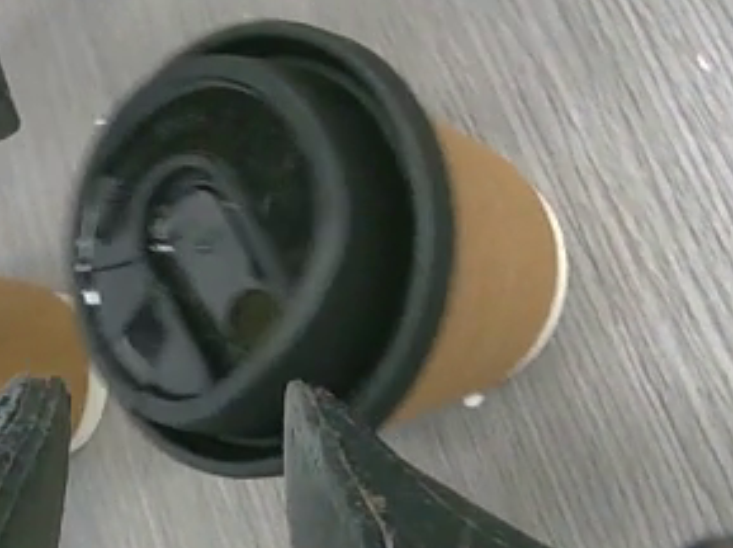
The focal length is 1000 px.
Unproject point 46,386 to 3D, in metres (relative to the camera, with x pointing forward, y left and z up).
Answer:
(0.139, 0.046, -0.016)

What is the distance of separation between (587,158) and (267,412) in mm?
117

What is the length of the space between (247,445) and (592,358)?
0.099 meters

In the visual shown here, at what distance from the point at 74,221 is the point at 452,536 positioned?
13.2 centimetres

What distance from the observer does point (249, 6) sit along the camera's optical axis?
317mm

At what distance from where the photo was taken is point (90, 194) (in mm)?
197

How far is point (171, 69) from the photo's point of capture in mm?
189

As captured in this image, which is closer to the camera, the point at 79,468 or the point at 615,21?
the point at 615,21

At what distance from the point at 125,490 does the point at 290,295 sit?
0.630 feet

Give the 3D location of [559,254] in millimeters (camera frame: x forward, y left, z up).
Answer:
(254, -46, 5)

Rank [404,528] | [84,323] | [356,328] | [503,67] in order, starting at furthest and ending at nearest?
[503,67]
[84,323]
[356,328]
[404,528]

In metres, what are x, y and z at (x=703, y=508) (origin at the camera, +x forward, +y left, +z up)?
(0.234, -0.073, -0.052)

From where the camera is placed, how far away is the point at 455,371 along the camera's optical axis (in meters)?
0.213

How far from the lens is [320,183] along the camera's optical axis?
168mm

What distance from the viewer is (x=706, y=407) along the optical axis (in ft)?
0.774

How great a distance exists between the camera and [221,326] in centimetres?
18.2

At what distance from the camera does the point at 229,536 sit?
308 mm

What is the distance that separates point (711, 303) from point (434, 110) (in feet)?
0.286

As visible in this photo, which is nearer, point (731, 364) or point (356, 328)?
point (356, 328)

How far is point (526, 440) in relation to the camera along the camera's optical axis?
0.846ft

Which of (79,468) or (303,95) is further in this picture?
(79,468)

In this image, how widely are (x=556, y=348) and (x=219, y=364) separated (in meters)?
0.104

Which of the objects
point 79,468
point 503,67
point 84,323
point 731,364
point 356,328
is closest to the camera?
point 356,328
